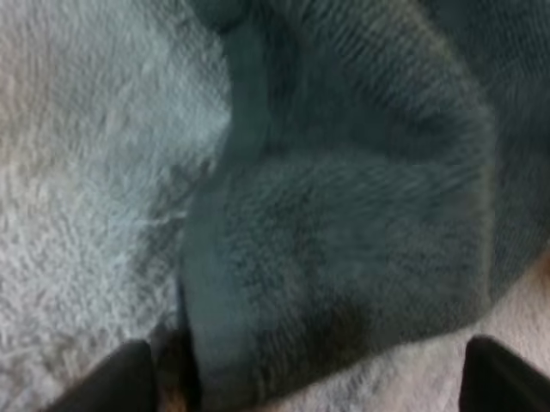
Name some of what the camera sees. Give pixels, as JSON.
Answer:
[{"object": "towel", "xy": [344, 223]}]

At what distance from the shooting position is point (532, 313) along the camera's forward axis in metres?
0.176

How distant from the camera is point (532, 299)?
0.580ft

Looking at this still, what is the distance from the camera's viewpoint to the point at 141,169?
115 mm

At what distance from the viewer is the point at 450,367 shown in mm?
153
